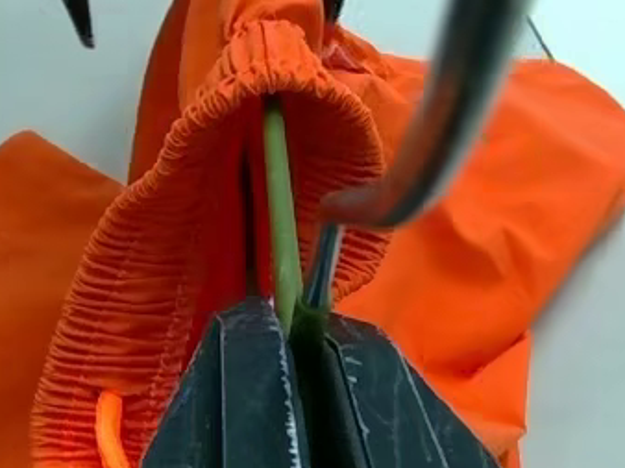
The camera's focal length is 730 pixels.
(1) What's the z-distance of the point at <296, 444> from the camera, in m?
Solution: Approximately 0.064 m
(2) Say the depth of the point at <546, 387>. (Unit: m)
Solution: Approximately 0.283 m
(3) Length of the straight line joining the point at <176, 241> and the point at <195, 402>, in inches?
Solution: Approximately 2.4 in
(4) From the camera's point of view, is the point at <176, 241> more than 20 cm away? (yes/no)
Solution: No
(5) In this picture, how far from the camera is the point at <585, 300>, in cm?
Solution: Approximately 31.9 cm
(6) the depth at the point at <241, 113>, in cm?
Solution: Approximately 11.8 cm
